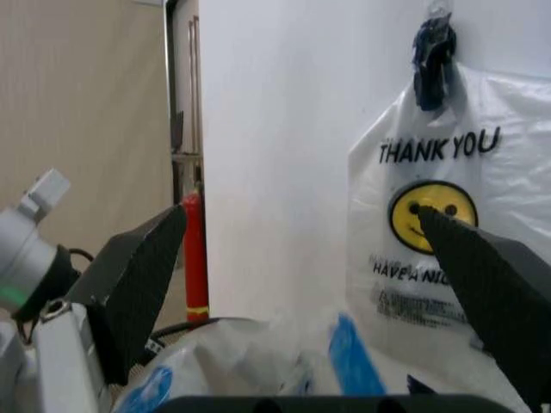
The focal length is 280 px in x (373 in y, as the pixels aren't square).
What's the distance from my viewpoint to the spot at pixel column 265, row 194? Maybe 0.754 meters.
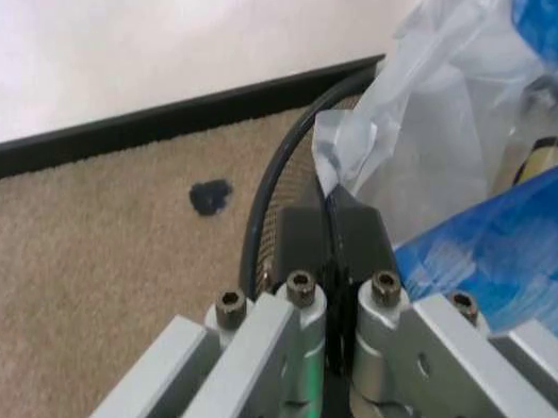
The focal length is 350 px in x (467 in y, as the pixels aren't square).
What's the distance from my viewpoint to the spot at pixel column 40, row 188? Maybe 0.533 meters.
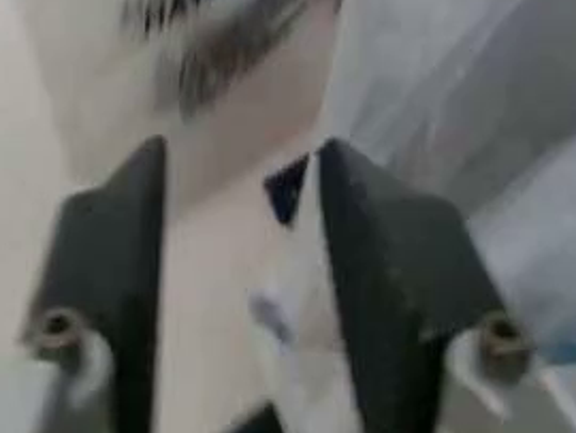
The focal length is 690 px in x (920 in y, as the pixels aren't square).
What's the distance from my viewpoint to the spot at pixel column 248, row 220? Maybe 0.555 meters.
